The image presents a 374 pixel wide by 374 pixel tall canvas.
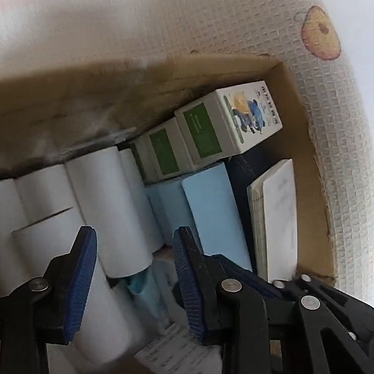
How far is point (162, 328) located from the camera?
0.765ft

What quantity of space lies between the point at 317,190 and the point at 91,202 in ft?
0.686

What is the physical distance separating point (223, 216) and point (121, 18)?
28.9 centimetres

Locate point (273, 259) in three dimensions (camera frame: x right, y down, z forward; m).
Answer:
(0.078, 0.064, 0.222)

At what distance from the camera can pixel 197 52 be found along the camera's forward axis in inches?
11.51

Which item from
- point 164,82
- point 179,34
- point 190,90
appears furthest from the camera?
point 179,34

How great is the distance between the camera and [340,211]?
246 millimetres

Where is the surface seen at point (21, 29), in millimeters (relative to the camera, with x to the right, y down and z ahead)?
(-183, -179, 224)

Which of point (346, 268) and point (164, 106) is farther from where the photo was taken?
point (346, 268)

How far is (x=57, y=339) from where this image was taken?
0.063 meters

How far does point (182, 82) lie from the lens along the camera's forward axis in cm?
15.3

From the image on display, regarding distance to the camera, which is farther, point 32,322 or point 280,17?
point 280,17

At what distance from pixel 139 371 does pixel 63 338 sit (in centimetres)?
17.6

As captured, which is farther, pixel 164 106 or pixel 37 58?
pixel 37 58

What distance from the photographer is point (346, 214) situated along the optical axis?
24.5 cm

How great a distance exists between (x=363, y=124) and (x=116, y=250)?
0.855 ft

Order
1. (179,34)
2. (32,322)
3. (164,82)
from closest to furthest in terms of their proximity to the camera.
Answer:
1. (32,322)
2. (164,82)
3. (179,34)

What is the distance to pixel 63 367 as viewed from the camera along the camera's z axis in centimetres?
18.4

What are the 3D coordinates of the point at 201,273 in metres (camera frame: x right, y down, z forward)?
(0.006, 0.030, 0.092)

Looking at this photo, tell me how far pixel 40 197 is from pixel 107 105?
3.41 inches

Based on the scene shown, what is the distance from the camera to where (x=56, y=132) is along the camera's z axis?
0.426ft

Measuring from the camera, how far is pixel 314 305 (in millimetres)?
74

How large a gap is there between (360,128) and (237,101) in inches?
5.69
